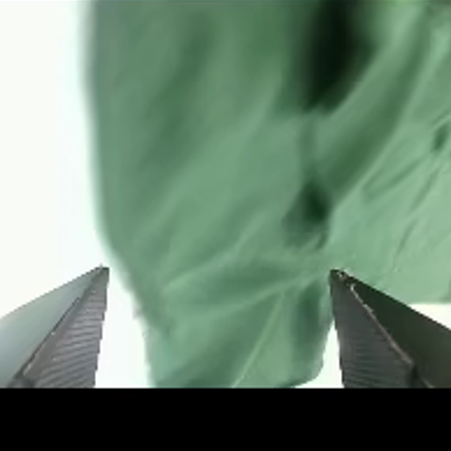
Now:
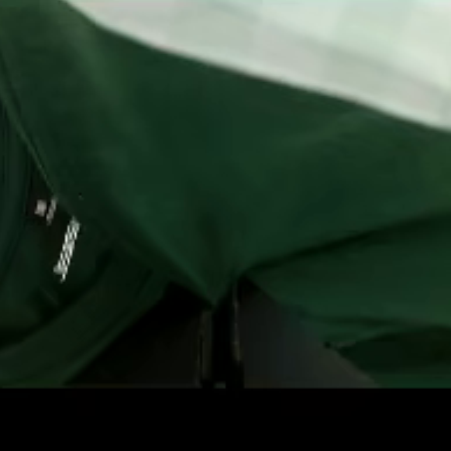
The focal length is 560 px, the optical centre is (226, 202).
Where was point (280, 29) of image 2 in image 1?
out of view
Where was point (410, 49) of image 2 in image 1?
out of view
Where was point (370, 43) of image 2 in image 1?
out of view
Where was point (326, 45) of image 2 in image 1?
out of view
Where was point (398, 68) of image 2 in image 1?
out of view
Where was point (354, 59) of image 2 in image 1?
out of view
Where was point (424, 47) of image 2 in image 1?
out of view
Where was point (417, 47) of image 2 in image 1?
out of view
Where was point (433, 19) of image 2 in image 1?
out of view
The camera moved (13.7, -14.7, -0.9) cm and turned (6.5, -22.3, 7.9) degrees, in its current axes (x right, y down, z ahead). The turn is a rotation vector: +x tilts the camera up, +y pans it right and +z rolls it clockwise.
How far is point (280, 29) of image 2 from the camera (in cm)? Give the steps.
In image 1: out of view, so can't triangulate
Estimated depth ≈ 24.8 cm
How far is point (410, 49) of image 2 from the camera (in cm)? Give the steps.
In image 1: out of view, so can't triangulate
Estimated depth ≈ 27.3 cm
